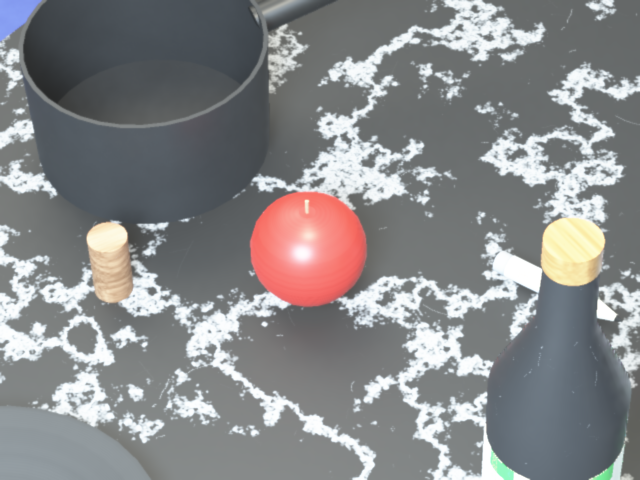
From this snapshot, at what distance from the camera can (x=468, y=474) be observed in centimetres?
133.8

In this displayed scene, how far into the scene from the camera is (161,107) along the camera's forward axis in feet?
5.112

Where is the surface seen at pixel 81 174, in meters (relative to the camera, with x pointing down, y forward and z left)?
(-0.044, 1.466, 0.162)

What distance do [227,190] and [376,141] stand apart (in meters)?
0.119

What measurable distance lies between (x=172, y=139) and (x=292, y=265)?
0.122 meters

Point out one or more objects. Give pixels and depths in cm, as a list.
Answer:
- bottle (559, 375): 110.4 cm
- cylinder (110, 262): 141.0 cm

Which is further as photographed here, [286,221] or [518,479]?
[286,221]

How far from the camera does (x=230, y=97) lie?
4.699 feet

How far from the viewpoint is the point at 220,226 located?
148.3cm

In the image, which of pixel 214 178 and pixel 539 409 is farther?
pixel 214 178

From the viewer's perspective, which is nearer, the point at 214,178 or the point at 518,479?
the point at 518,479

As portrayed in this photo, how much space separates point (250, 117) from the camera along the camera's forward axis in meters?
1.467

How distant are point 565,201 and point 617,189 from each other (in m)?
0.038

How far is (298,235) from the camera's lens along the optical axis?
138.5 cm

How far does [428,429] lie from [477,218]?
18.5 centimetres

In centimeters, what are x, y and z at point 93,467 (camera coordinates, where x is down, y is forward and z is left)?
(14.0, 132.7, 13.9)

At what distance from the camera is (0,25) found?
9.821ft

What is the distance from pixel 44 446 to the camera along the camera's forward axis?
133.9 centimetres
